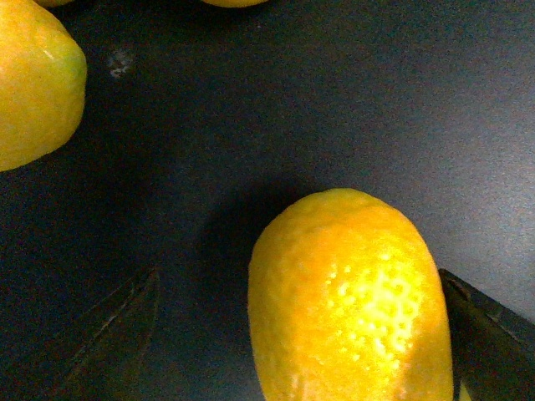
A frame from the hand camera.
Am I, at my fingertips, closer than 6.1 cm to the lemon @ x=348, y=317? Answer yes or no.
Yes.

